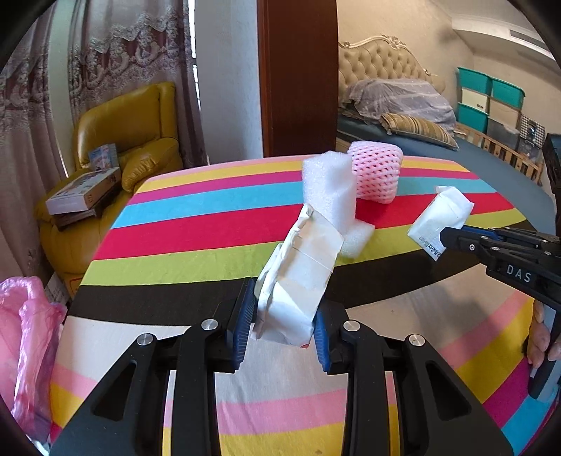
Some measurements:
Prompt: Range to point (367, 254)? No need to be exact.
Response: Roughly 20 cm

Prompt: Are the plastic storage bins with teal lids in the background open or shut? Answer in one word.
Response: Shut

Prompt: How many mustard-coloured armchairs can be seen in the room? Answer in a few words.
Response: Just one armchair

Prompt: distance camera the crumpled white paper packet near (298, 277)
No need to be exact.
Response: Roughly 10 cm

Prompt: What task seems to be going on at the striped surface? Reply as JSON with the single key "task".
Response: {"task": "picking up light, crumpled items from the table with grippers"}

